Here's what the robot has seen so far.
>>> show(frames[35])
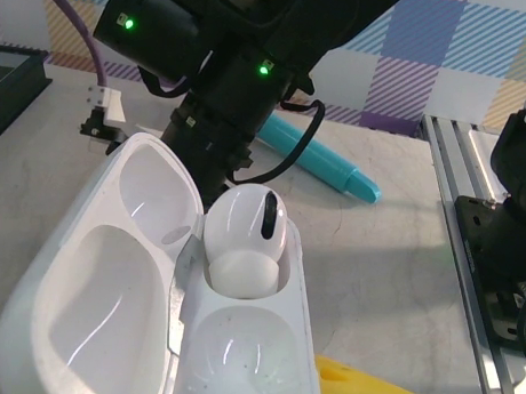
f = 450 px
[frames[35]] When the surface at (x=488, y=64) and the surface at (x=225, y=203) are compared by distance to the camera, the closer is the surface at (x=225, y=203).
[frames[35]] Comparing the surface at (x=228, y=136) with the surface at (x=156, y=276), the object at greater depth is the surface at (x=228, y=136).
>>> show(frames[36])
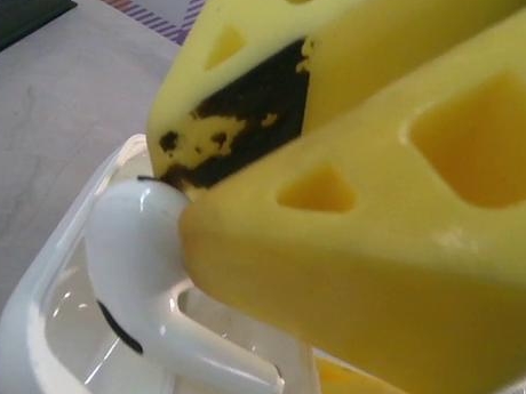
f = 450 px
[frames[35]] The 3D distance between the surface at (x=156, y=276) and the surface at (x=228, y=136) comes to 9 inches.
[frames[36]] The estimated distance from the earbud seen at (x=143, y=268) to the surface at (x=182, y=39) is 27 inches.
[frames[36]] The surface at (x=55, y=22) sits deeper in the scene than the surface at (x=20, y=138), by 6 inches.
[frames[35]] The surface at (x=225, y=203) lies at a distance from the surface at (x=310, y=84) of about 9 inches.
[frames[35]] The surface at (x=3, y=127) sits 20 inches from the camera.
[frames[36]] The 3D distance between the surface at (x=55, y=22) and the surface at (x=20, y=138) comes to 9 inches.
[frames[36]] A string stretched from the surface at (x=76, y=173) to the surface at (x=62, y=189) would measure 1 inch.
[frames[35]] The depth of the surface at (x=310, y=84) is 11 inches.
